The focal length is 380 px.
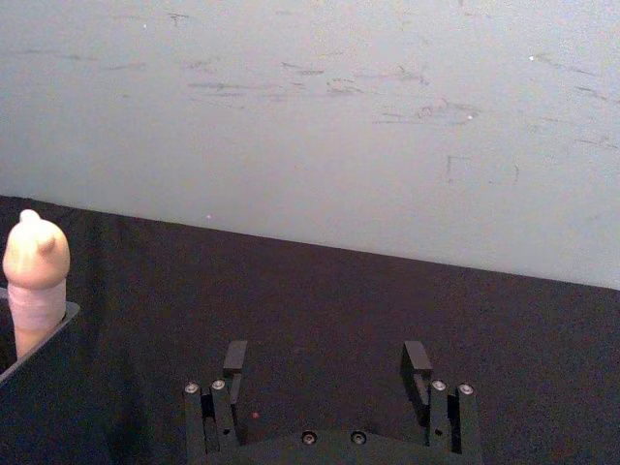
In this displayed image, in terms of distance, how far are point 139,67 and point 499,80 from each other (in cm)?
34.0

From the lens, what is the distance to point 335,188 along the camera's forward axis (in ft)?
1.31

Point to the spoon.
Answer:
(36, 276)

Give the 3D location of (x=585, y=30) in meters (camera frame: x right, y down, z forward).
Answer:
(0.217, -0.158, 0.296)

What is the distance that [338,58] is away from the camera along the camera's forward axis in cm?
34.1

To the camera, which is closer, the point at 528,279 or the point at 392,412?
the point at 392,412

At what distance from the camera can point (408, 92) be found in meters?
0.34

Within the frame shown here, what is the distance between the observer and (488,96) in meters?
0.33

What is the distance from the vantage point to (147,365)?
27.3 cm

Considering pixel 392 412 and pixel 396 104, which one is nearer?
pixel 392 412

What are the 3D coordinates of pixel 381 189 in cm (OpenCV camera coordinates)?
(7.5, -4.4, 39.1)

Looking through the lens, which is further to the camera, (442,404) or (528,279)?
(528,279)

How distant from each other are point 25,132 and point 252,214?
0.29 metres

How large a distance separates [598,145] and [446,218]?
14.2cm

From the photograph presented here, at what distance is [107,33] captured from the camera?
1.216ft

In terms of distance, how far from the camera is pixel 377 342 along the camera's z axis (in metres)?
0.31

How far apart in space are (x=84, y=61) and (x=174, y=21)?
113mm

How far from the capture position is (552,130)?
33.3 centimetres
